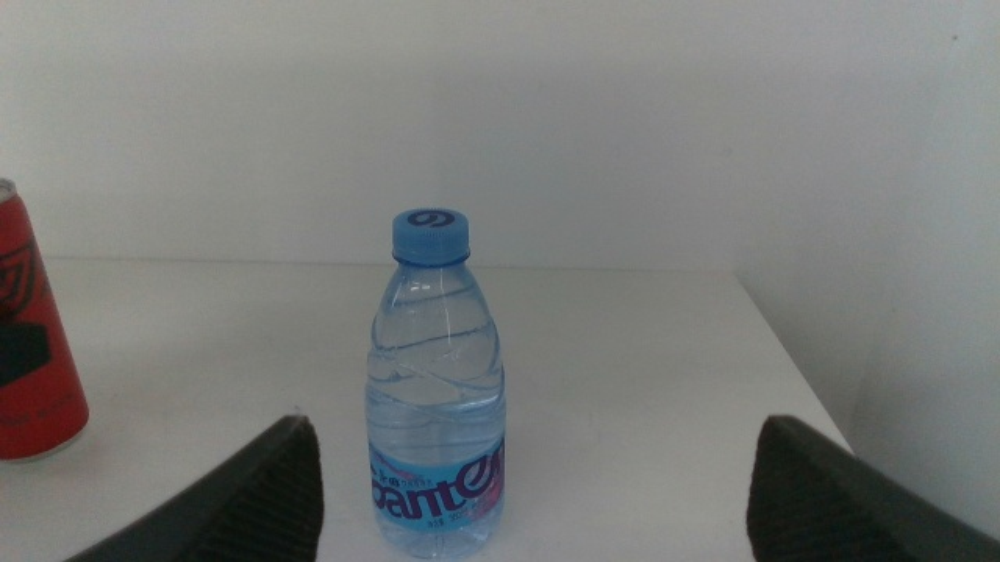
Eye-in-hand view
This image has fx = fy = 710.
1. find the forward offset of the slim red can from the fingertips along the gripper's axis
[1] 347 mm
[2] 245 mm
2
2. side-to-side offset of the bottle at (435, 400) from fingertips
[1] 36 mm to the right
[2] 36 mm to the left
2
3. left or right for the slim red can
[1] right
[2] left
2
